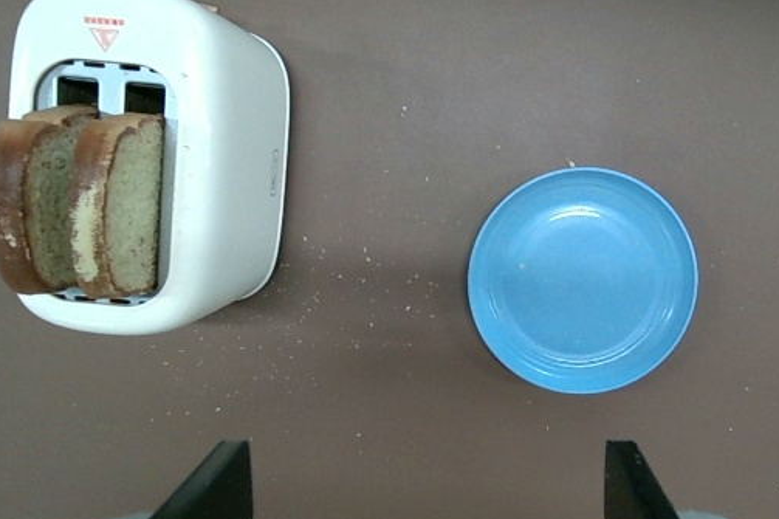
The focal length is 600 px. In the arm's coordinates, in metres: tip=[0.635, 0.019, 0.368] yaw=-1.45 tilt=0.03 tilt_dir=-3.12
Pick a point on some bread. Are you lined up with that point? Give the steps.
Bread: pixel (120, 149)
Going straight down, the gripper lands at: (458, 248)
Gap right in the picture ≈ -0.176 m
Gap up in the picture ≈ 0.088 m
Picture right, in the arm's axes = (cos(yaw), sin(yaw)) = (cos(-1.45), sin(-1.45)) = (0.121, -0.993)
Picture up, in the arm's axes = (-sin(yaw), cos(yaw)) = (0.993, 0.121)
Move = gap right × picture right + gap up × picture up = -0.176 × (0.121, -0.993) + 0.088 × (0.993, 0.121) = (0.066, 0.185) m
Goal = tip + move = (0.635, 0.019) + (0.066, 0.185) = (0.701, 0.204) m
Length of the move = √(0.066² + 0.185²) = 0.196 m
Lined up (within 0.02 m)? 0.196 ≥ 0.02, so no
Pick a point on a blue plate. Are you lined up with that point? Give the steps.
Blue plate: pixel (581, 285)
Going straight down, the gripper lands at: (458, 248)
Gap right in the picture ≈ 0.109 m
Gap up in the picture ≈ -0.034 m
Picture right, in the arm's axes = (cos(yaw), sin(yaw)) = (cos(-1.45), sin(-1.45)) = (0.121, -0.993)
Picture up, in the arm's axes = (-sin(yaw), cos(yaw)) = (0.993, 0.121)
Move = gap right × picture right + gap up × picture up = 0.109 × (0.121, -0.993) + (-0.034) × (0.993, 0.121) = (-0.021, -0.112) m
Goal = tip + move = (0.635, 0.019) + (-0.021, -0.112) = (0.614, -0.093) m
Length of the move = √((-0.021)² + (-0.112)²) = 0.114 m
Lined up (within 0.02 m)? 0.114 ≥ 0.02, so no
